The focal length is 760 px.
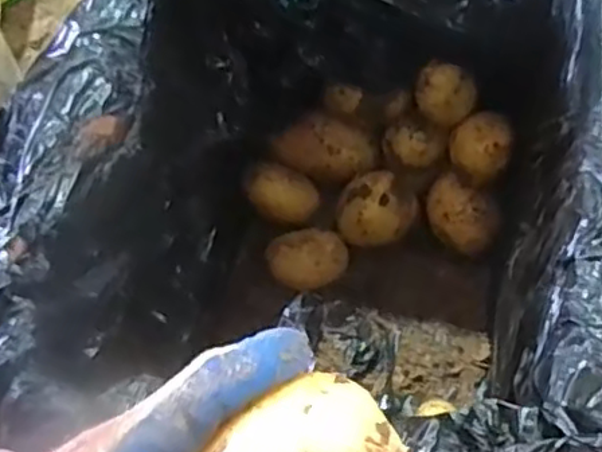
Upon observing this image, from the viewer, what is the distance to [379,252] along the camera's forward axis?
2.688 ft

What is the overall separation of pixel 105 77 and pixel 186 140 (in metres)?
0.14

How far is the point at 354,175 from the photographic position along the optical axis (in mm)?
828

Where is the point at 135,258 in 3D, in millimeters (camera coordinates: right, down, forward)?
(-114, 24, 554)

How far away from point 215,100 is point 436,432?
0.41m

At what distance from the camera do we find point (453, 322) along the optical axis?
0.79m

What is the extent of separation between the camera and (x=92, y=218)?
20.07 inches

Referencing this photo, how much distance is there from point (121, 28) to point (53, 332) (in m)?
0.23

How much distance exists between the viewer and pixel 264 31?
734mm

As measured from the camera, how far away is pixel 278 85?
0.78 meters

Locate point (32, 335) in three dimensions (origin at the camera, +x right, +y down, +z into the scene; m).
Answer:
(-0.145, 0.061, 0.435)

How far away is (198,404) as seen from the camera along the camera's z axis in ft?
0.81

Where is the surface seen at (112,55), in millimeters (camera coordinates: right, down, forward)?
(-127, -117, 548)

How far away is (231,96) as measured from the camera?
0.72 meters

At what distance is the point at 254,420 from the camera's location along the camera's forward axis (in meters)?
0.24
